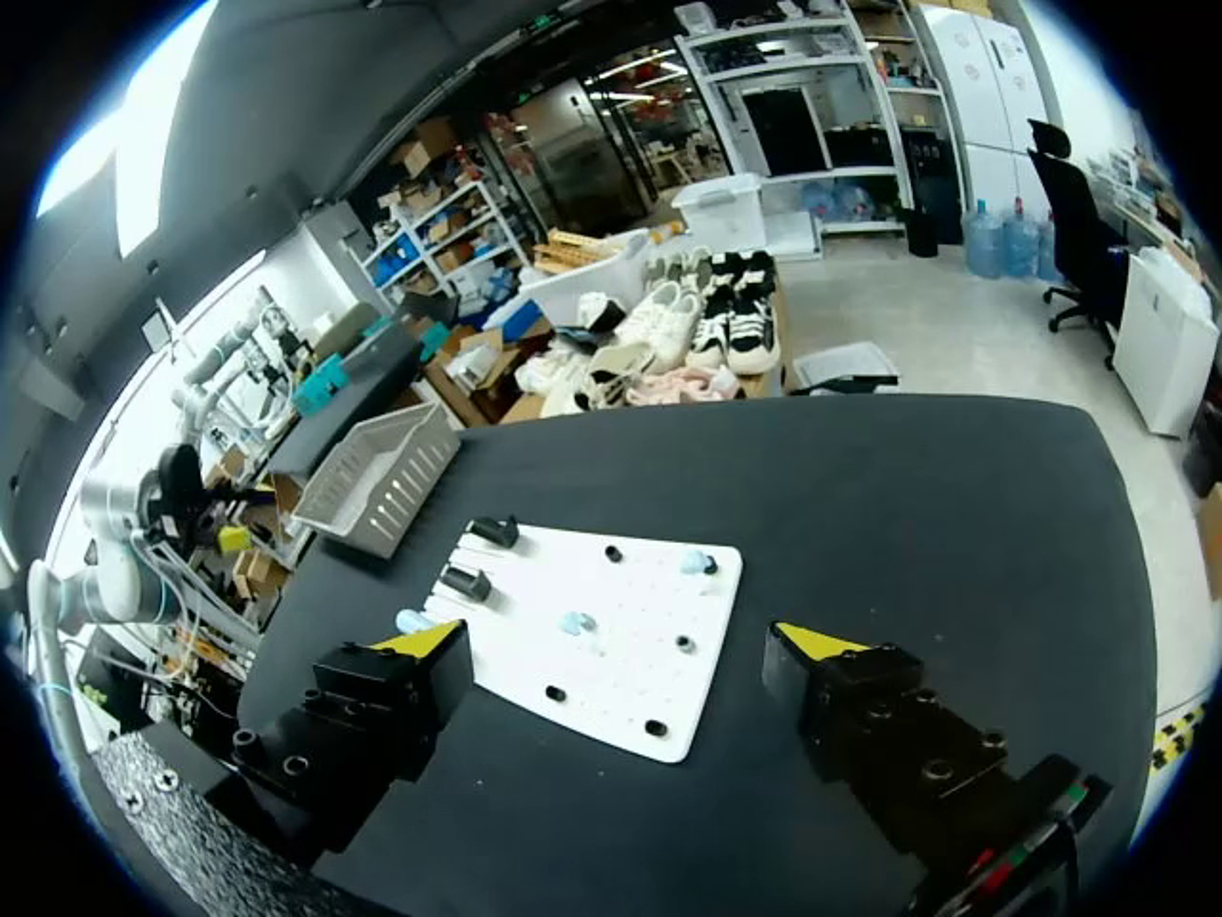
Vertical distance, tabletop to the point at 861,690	0.180 m
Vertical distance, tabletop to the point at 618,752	0.000 m
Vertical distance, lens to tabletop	0.263 m
